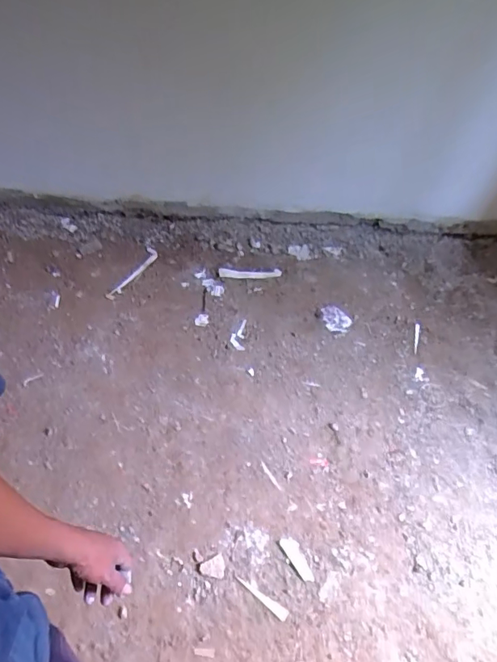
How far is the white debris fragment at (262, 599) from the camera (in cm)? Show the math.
Endpoints: (237, 577), (286, 620)
Physical size ≈ 16.0 cm
Size in pixels = √((286 − 237)² + (620 − 577)²) = 65 px
Focal length ≈ 500 px
Distance = focal length × physical size ÷ size in pixels = 500 × 16.0 ÷ 65 = 123.1 cm
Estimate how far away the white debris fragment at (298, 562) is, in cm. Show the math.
Endpoints: (284, 537), (311, 582)
Physical size ≈ 13.4 cm
Size in pixels = √((311 − 284)² + (582 − 537)²) = 52 px
Distance = focal length × physical size ÷ size in pixels = 500 × 13.4 ÷ 52 = 128.8 cm
